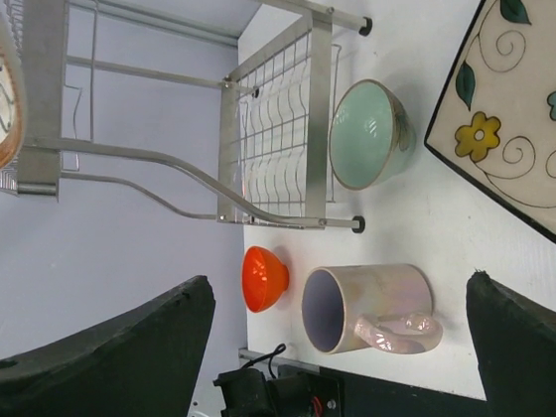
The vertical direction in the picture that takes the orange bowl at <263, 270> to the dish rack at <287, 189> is up.
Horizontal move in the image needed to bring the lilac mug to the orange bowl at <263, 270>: left.
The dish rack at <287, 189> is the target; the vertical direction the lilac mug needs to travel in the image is up.
